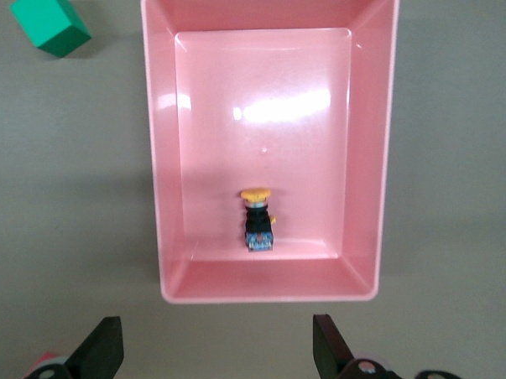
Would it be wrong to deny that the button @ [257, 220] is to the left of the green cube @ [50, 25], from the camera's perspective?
no

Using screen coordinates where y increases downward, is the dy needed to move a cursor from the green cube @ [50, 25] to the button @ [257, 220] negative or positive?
positive

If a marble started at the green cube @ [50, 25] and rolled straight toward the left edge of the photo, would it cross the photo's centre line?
no

